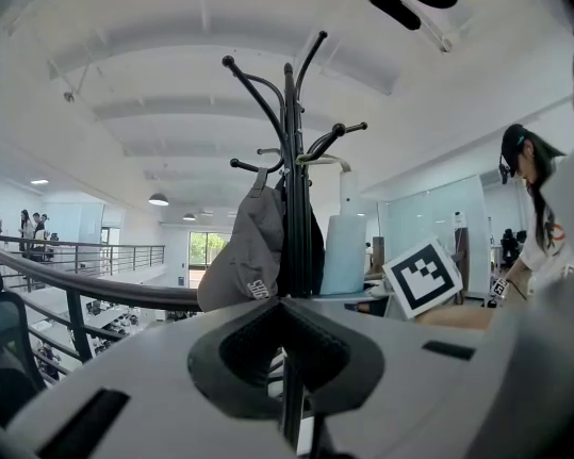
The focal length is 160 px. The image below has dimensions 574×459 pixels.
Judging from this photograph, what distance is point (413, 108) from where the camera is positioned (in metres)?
1.587

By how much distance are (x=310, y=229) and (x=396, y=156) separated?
101.95 inches

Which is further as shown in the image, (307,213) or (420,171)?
(420,171)

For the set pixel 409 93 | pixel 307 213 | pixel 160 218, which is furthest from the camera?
pixel 160 218

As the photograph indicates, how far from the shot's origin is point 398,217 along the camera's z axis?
150.71 inches

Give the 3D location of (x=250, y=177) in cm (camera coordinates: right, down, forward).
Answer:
(-117.3, -169.3, 496.1)

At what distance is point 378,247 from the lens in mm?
2650

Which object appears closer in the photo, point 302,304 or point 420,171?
point 302,304

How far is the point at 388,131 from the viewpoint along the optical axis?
2082 mm

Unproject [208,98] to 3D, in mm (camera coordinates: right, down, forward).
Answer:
(-1463, -2442, 2254)

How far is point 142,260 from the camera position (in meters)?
4.111

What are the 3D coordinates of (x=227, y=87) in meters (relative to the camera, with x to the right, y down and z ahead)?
(-1.018, -2.452, 2.083)

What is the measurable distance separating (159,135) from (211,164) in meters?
1.606

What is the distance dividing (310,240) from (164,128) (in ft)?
14.093

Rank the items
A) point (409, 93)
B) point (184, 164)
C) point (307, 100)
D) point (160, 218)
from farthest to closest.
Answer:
1. point (160, 218)
2. point (184, 164)
3. point (307, 100)
4. point (409, 93)

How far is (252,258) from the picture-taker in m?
0.244

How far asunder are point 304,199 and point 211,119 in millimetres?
3651

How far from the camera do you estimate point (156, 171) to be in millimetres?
3908

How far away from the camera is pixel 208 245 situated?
570.8 cm

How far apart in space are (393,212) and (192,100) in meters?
5.446

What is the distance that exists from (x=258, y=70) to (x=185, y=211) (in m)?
5.500

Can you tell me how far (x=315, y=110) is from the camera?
2671 mm
